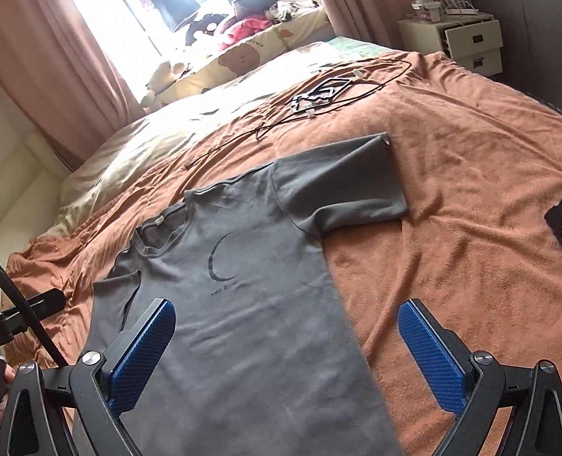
Q: Does pixel (289, 38) sit beyond the 85 cm mark from the camera?
A: Yes.
Q: How far back from the lens is pixel (356, 298) in centimeters? Tell me briefly.
A: It's about 27.6 cm away.
Q: In terms of distance to the camera, which is greater: pixel (287, 8) or pixel (304, 454)? Tell me briefly.
A: Pixel (287, 8) is further away.
Q: Give me the range from the camera to pixel (377, 41). Report lengths in centimeters. Tell me briefly.
A: About 114.6 cm from the camera.
Q: What's the z-distance of pixel (365, 69) from the camera in centimeters? Tell me briefly.
A: The camera is 61.3 cm from pixel (365, 69).
Q: From where this photo was taken, how far away is pixel (79, 235) in centimeters? Tell me briefly.
A: It's 76.1 cm away.
Q: Compute the norm of the vector from pixel (289, 38) to pixel (377, 41). Report lengths in centimeters. Tell me briefly.
A: Somewhere around 45.7 cm.
